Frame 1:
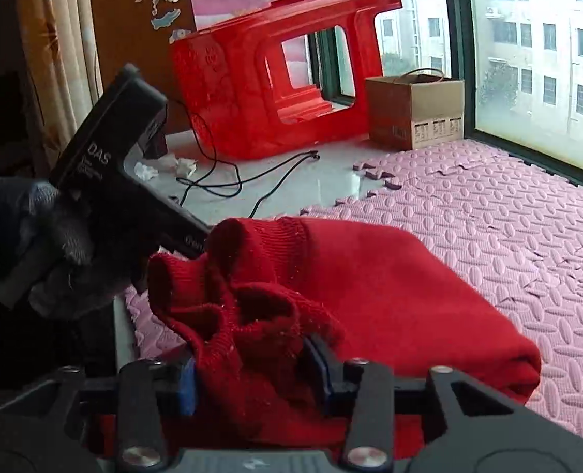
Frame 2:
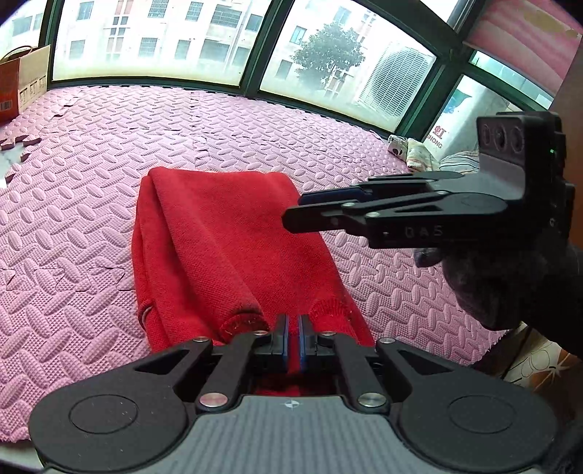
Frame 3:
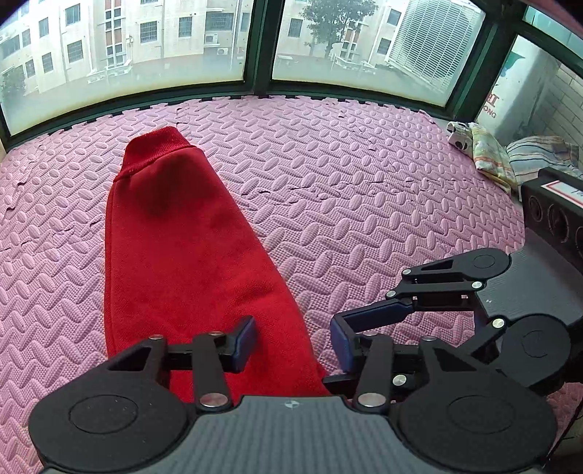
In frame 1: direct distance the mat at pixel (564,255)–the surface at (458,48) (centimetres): 55.7
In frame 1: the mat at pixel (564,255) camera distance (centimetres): 37.2
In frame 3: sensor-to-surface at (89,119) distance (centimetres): 35.5
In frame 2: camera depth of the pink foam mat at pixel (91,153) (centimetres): 27.2
